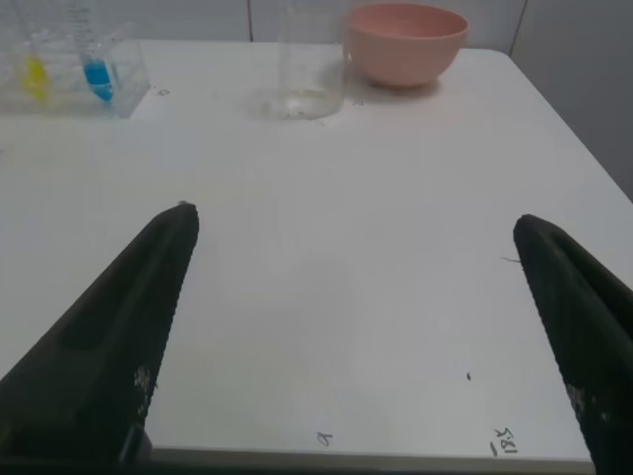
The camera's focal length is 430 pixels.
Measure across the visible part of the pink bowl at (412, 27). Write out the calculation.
Real span ~ 12.6 cm
Opposite edges: (347, 42), (459, 48)
Apparent span = sqrt((459 - 347)**2 + (48 - 42)**2) = 112 px
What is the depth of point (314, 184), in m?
0.378
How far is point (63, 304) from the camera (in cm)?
27.7
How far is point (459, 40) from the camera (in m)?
0.471
